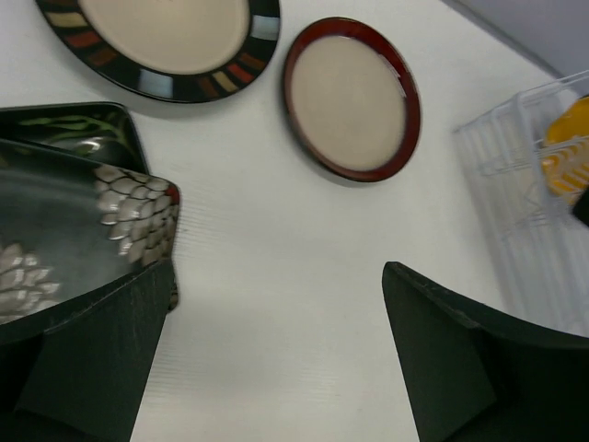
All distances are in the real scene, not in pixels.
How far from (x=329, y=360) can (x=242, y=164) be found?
9.34 inches

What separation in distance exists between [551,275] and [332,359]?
0.445 metres

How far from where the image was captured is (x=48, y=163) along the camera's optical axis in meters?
0.283

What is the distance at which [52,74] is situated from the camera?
0.312m

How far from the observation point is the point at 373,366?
0.427 metres

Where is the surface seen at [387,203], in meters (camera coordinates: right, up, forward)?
(0.125, 0.029, 0.461)

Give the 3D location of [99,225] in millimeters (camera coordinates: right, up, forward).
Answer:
(-157, 1, 294)

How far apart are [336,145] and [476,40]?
35.0cm

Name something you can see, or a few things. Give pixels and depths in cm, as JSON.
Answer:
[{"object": "black floral square plate", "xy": [64, 230], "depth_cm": 28.4}]

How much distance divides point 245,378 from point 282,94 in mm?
309

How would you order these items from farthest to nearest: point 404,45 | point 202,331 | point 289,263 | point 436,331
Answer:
point 404,45 → point 289,263 → point 202,331 → point 436,331

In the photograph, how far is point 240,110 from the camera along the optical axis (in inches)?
15.17

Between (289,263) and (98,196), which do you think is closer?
(98,196)

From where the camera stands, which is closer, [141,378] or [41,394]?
[41,394]

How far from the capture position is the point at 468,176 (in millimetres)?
534

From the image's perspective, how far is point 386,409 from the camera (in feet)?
1.413

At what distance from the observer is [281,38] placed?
0.414 meters

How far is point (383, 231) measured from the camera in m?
0.453
